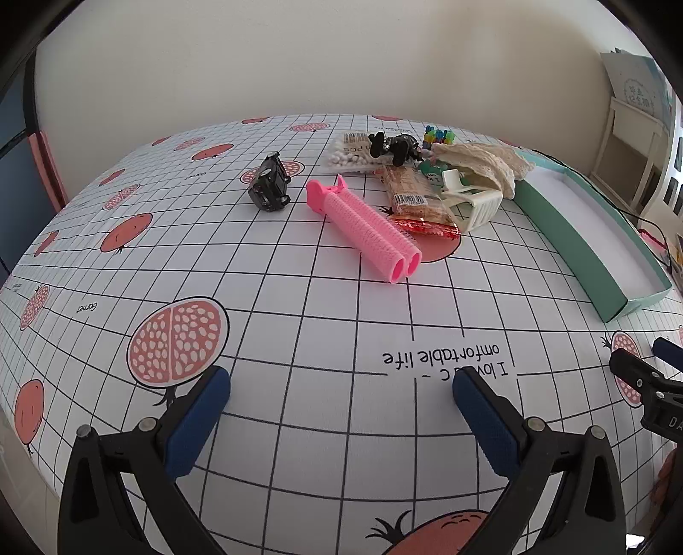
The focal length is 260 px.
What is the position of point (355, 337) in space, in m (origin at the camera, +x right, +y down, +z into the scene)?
(0.008, 0.022, 0.133)

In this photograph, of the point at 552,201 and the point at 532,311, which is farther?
the point at 552,201

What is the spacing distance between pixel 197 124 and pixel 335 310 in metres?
0.671

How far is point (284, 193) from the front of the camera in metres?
0.212

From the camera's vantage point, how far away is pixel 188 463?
0.061 metres

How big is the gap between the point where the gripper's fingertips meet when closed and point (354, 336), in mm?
16

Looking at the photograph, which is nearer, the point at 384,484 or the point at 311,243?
the point at 384,484

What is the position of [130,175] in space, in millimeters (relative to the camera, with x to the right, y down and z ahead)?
(-402, -228, 341)

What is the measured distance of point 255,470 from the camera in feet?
0.290

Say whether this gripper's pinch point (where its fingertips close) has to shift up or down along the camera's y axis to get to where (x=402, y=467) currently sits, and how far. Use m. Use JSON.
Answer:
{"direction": "down", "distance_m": 0.037}

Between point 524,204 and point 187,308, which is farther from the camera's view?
point 524,204

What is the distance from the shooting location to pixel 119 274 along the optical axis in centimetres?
16.6

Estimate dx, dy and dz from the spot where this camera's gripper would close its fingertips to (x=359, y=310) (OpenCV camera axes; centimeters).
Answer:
(1.1, -2.6, 1.4)

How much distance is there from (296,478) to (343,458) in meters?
0.022

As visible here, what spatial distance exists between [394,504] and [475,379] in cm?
6.2

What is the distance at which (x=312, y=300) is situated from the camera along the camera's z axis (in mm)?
149

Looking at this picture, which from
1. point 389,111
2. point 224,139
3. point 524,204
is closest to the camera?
point 524,204

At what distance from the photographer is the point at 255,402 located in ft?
0.358

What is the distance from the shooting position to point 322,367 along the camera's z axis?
12.2 cm

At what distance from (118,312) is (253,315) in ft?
0.369

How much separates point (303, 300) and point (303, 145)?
291 millimetres

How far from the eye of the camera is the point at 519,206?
233mm

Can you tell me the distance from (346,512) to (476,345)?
0.105 m

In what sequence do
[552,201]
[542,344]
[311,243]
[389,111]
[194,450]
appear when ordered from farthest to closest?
1. [389,111]
2. [552,201]
3. [311,243]
4. [542,344]
5. [194,450]

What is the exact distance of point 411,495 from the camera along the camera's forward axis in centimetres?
8.2

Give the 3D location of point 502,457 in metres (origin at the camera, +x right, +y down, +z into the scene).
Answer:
(0.052, 0.052, 0.060)

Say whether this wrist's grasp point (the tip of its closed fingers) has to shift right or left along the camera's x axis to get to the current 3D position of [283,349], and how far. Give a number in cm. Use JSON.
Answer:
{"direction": "left", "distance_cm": 2.8}
